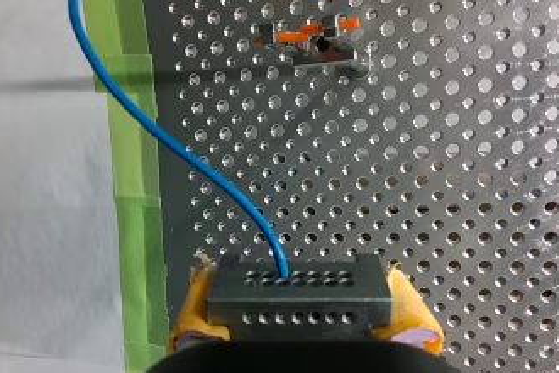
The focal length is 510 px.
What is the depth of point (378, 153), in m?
0.352
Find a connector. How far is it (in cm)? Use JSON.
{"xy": [298, 287], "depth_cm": 11.4}
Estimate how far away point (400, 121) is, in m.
0.344
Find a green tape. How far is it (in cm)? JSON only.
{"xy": [132, 170], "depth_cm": 40.4}
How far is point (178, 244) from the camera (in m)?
0.407
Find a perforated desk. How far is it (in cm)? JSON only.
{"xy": [480, 211], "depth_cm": 34.5}
